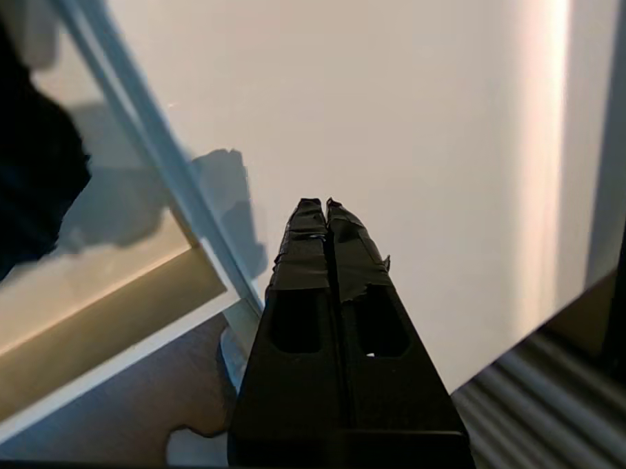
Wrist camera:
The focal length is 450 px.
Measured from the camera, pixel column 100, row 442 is 27.9 inches away.
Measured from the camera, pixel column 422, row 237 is 10.0 inches away.
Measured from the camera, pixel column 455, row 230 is 10.5 inches away.
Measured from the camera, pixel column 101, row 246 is 10.6 inches away.
